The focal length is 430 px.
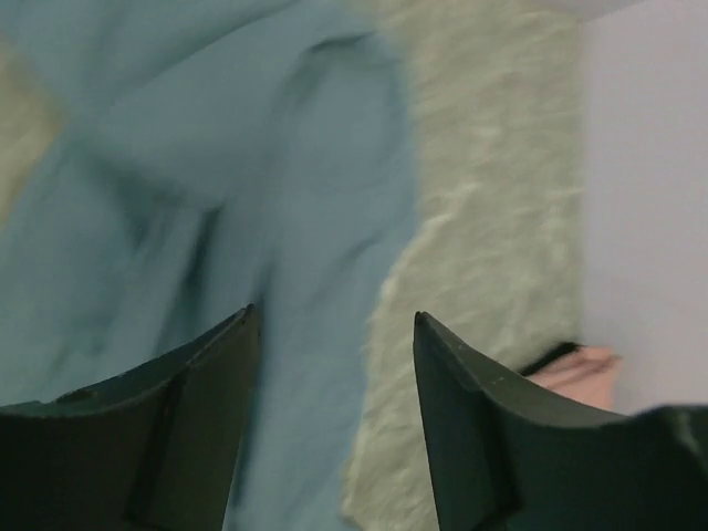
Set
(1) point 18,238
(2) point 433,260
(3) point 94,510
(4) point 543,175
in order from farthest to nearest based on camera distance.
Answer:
(4) point 543,175
(2) point 433,260
(1) point 18,238
(3) point 94,510

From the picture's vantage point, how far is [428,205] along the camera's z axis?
402 mm

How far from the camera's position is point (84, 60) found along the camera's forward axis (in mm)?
226

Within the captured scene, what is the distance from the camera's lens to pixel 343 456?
365 mm

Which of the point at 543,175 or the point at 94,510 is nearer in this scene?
the point at 94,510

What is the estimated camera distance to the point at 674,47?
0.507m

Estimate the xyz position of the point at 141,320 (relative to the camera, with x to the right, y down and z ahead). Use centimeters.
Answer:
(-12.6, 3.1, 25.6)

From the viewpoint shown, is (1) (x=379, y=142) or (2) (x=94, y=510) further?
(1) (x=379, y=142)

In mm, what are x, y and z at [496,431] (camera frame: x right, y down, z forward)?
(22, 25, 65)

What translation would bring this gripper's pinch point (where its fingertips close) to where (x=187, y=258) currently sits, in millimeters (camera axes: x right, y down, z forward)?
(-97, -24, 119)

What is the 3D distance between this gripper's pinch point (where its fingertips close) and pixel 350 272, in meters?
0.203

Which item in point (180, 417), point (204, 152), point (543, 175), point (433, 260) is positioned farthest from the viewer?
point (543, 175)

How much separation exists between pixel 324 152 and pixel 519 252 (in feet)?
0.957

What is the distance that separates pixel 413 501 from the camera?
1.404 feet

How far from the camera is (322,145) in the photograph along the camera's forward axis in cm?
32.4

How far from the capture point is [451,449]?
0.311 ft

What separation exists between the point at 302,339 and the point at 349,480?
14.1 centimetres

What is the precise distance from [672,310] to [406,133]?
17.54 inches

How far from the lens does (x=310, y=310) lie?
1.086 ft

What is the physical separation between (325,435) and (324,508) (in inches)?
2.52

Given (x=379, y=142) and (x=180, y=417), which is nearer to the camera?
(x=180, y=417)

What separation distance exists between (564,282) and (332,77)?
0.433 metres

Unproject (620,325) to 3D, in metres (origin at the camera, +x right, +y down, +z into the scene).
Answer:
(0.380, 0.081, 0.609)

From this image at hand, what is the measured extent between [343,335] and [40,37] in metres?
0.266

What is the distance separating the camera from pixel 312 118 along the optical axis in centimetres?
31.6

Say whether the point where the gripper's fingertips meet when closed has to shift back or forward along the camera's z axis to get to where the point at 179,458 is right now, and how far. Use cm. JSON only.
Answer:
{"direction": "back", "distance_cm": 6.5}

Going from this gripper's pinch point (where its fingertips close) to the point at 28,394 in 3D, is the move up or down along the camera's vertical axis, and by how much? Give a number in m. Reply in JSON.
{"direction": "down", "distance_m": 0.048}
